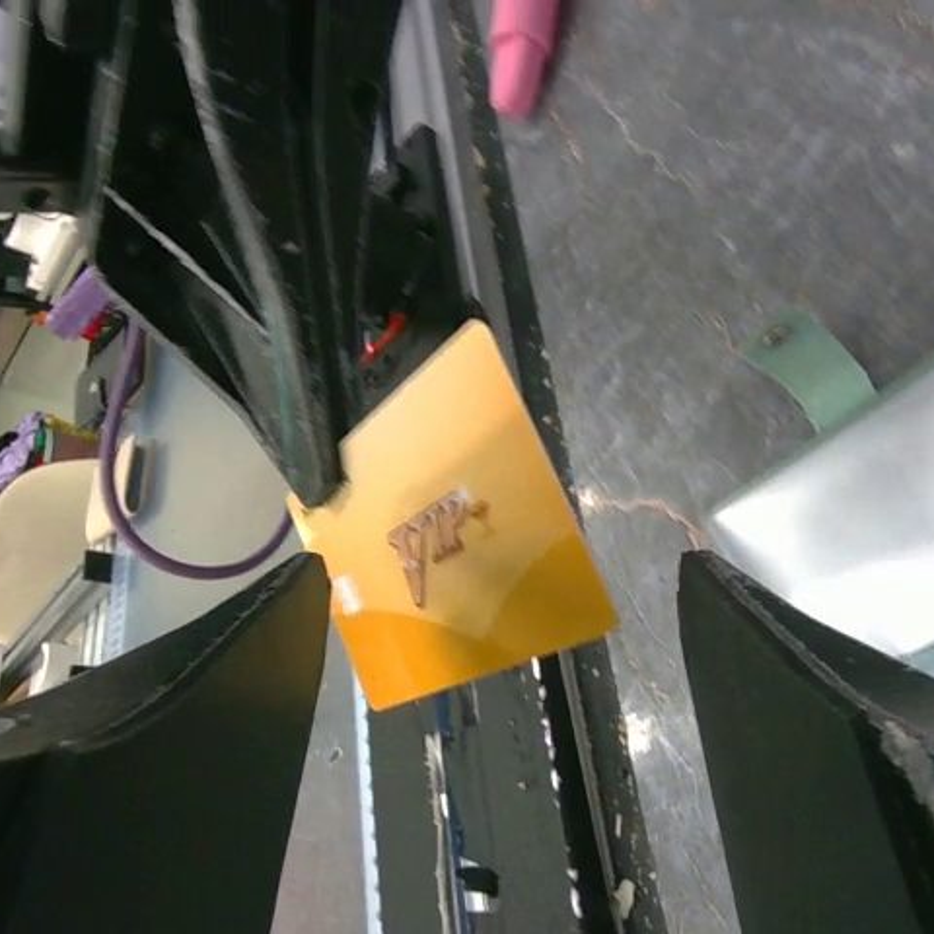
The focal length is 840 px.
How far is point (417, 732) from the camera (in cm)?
37.2
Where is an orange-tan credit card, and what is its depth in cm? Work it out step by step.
Position in the image: (448, 536)
Opposite edges: (385, 402), (497, 669)
Apparent size = √((497 - 385)² + (669 - 402)²) = 290 px
Real size ≈ 5.3 cm
Distance = focal length × real size / apparent size = 840 × 5.3 / 290 = 15.4 cm
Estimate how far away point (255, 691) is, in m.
0.106
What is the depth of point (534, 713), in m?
0.326
